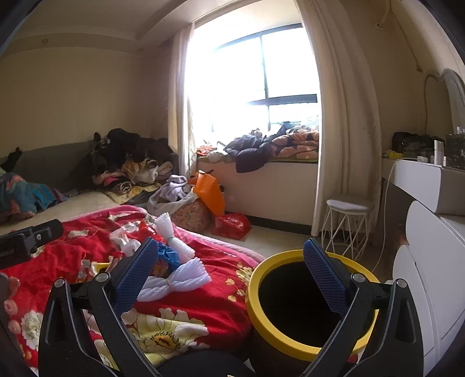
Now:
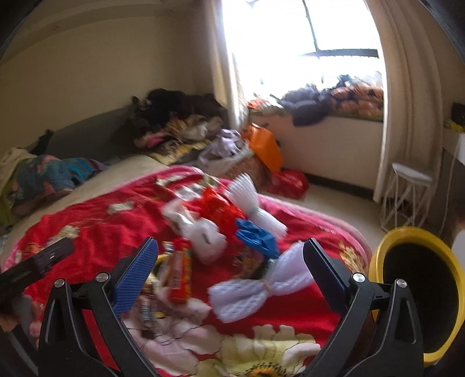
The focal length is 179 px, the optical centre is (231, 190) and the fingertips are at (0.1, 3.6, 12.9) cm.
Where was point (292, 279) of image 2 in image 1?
[186, 280]
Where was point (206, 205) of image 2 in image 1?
[140, 234]
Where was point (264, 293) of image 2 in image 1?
[166, 286]
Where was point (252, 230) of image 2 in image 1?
[161, 247]
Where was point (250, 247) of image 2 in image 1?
[158, 257]
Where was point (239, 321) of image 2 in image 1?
[148, 302]
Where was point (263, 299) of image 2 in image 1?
[166, 291]
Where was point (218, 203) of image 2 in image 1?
[148, 233]
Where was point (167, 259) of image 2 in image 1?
[109, 266]
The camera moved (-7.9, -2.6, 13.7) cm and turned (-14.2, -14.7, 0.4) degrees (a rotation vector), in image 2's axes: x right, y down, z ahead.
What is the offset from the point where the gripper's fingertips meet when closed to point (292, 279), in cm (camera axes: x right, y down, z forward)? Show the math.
Same point in image 1: (186, 280)
Lens distortion: too large to triangulate
Depth by eye ≈ 20.1 cm
Right of the camera ≈ 7.9 cm
Down from the camera ≈ 11.6 cm
Offset = (right, down, depth) - fingertips = (7.9, 11.6, 20.1) - (0.1, 3.6, 12.9) = (7.8, 8.0, 7.2) cm
Would closing now pinch that exact spot? no
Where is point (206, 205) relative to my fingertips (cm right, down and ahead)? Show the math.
Same point in image 1: (140, 234)
Lens distortion: too large to triangulate
Depth by eye ≈ 36.3 cm
Right of the camera = (x - centre x) * depth / focal length = (206 - 231) * 36.3 / 179 = -5.1 cm
Down from the camera = (y - centre y) * depth / focal length = (205 - 190) * 36.3 / 179 = 3.0 cm
Offset = (right, down, depth) - fingertips = (-5.1, 3.0, 36.3) - (0.1, 3.6, 12.9) = (-5.2, -0.6, 23.4) cm
Would closing now pinch that exact spot? no
